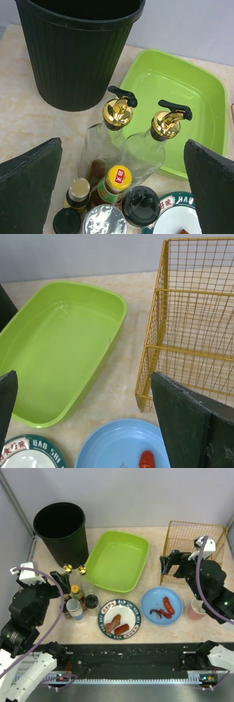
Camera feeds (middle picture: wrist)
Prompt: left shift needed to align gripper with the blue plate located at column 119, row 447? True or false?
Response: False.

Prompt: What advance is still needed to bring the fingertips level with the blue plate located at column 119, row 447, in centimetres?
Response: 4.4 cm.

